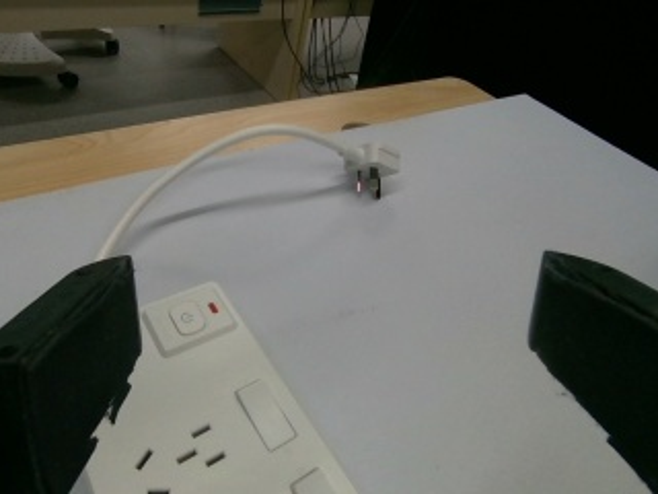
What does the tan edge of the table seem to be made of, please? Wood or wood laminate
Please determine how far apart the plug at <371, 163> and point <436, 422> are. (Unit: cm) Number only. 18.5
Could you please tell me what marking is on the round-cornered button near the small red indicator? A power symbol
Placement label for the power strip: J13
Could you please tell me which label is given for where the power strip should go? J13
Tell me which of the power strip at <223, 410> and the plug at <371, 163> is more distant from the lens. plug
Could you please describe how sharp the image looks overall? Slightly soft and grainy
